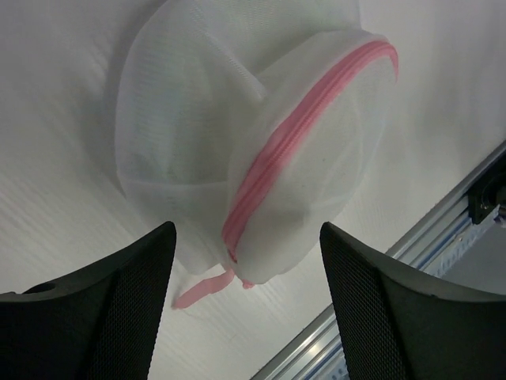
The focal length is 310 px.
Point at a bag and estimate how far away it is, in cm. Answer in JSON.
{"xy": [280, 115], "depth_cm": 13.2}
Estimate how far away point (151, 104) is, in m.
0.161
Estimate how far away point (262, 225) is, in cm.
14.7
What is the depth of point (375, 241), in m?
0.336
